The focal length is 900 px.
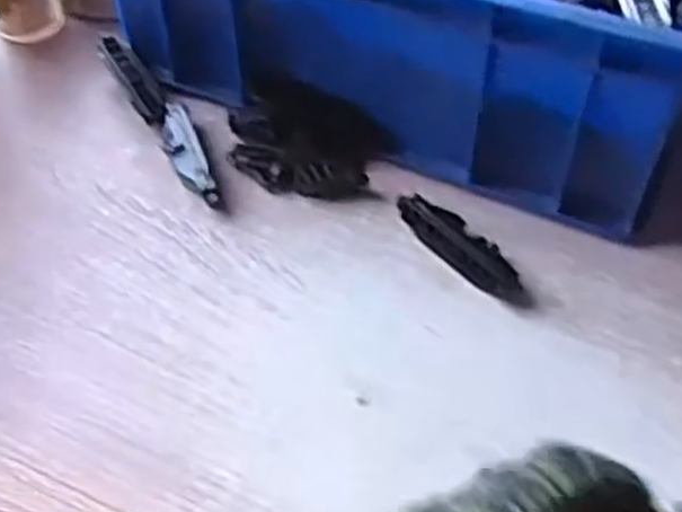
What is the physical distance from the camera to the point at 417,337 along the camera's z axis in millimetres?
450

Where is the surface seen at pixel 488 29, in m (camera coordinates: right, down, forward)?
(0.065, -0.102, 0.427)

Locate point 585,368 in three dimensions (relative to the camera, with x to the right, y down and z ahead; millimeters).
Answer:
(115, 54, 441)

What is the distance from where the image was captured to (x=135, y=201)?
1.672ft

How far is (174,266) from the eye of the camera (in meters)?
0.475

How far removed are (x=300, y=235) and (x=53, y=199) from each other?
0.487 feet

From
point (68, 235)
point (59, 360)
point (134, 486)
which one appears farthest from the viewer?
point (68, 235)

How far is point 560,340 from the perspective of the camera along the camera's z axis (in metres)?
0.452

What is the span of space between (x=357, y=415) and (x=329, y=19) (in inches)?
7.97

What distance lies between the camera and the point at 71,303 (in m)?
0.459

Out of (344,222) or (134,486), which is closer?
(134,486)

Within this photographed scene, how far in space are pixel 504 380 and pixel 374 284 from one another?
0.082 meters

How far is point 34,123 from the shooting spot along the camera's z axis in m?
0.569

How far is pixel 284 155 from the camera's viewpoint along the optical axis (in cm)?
51.2

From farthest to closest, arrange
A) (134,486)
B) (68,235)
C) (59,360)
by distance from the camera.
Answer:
(68,235) → (59,360) → (134,486)

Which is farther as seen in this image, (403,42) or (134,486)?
(403,42)

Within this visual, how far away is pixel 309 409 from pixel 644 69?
0.690 ft

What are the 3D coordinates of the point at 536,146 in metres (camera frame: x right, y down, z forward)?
(0.096, -0.054, 0.471)

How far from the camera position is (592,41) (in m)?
0.410

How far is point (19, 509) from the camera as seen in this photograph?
1.262 ft

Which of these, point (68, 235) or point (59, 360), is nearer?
point (59, 360)

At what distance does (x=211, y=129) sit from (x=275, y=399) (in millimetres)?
188

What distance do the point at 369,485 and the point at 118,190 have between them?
23.1 cm
